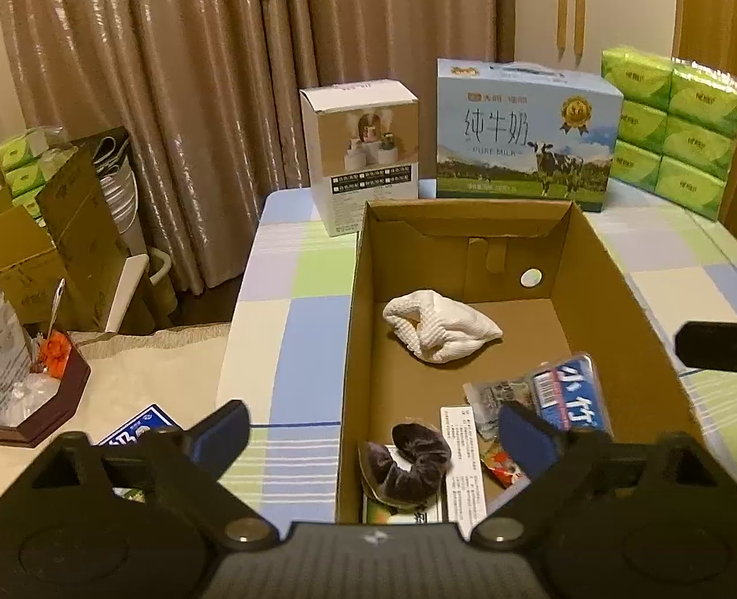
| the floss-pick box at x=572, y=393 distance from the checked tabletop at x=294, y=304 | 31.6 centimeters |
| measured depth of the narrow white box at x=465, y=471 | 28.8 centimeters |
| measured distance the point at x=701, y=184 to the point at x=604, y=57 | 27.9 centimeters |
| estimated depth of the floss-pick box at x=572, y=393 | 31.6 centimeters |
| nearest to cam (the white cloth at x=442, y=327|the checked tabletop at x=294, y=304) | the white cloth |
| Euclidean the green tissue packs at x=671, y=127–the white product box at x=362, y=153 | 53.7 centimeters |
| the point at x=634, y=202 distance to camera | 64.4 centimeters |
